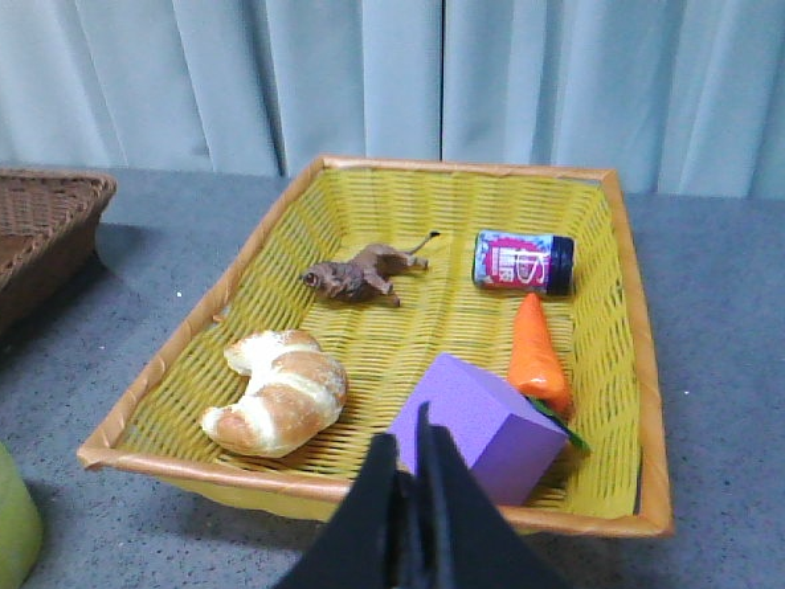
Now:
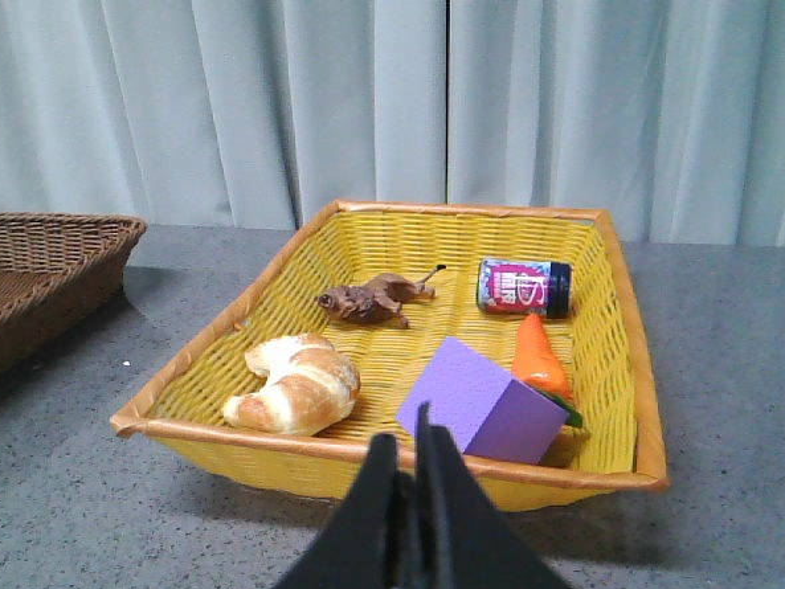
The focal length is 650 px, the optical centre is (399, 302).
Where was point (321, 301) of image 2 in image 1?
[306, 280]
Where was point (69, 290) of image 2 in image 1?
[34, 269]
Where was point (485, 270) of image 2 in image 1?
[481, 245]
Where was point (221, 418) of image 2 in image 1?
[200, 430]
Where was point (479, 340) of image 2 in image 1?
[475, 322]
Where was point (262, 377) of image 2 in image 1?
[244, 376]
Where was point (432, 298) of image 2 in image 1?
[425, 269]
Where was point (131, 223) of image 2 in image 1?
[99, 182]
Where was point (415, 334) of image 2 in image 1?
[406, 313]
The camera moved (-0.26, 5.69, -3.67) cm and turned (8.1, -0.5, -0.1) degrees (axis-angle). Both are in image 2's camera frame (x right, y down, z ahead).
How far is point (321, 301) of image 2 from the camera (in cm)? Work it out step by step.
In image 1: (306, 280)
Lens distortion: small
Corrected for the turn = (306, 280) rotated by (-8.1, 0.5, 0.1) degrees = (311, 372)
Shift in y = 372 - 301 = 71 px
Pixels from centre = 372 - 302 = 70 px
Depth = (focal length * move down - pixels from centre * move ahead) / shift = (650 * 5.69 - 70 * (-3.67)) / 71 = (3698.5 - (-256.9)) / 71 = 3955.4 / 71 = 55.7 cm
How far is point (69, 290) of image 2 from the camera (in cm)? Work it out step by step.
In image 1: (34, 269)
Lens distortion: small
Corrected for the turn = (34, 269) rotated by (-8.1, 0.5, 0.1) degrees = (40, 360)
Shift in y = 360 - 290 = 70 px
Pixels from centre = 360 - 302 = 58 px
Depth = (focal length * move down - pixels from centre * move ahead) / shift = (650 * 5.69 - 58 * (-3.67)) / 70 = (3698.5 - (-212.86)) / 70 = 3911.36 / 70 = 55.9 cm
